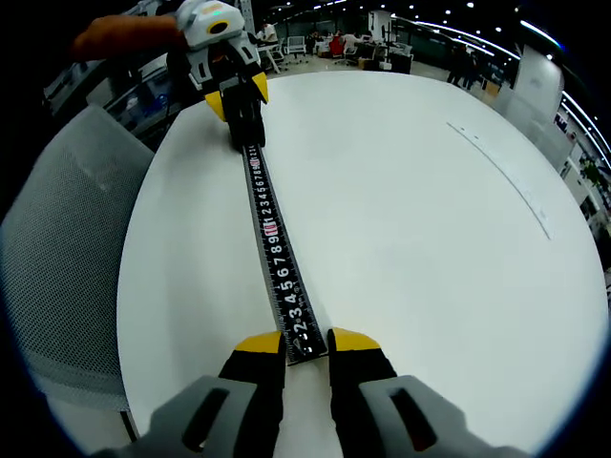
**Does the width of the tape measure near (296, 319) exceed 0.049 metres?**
no

